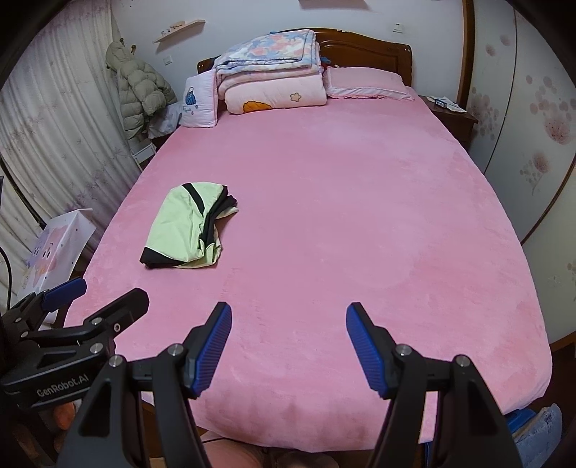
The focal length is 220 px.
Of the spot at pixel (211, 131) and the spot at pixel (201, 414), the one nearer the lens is the spot at pixel (201, 414).
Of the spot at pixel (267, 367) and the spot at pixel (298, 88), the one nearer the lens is the spot at pixel (267, 367).
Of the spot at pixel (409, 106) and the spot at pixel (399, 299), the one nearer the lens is the spot at pixel (399, 299).
